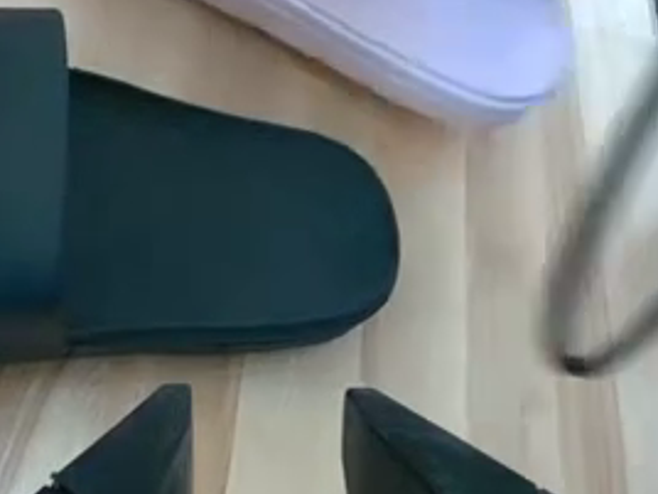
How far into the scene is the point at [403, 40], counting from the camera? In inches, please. 12.1
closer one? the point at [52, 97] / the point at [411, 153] point at [52, 97]
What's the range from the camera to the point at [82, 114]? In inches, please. 9.1
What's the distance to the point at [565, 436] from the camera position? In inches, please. 12.9
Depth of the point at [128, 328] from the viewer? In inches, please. 8.4
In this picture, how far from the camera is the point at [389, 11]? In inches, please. 12.2
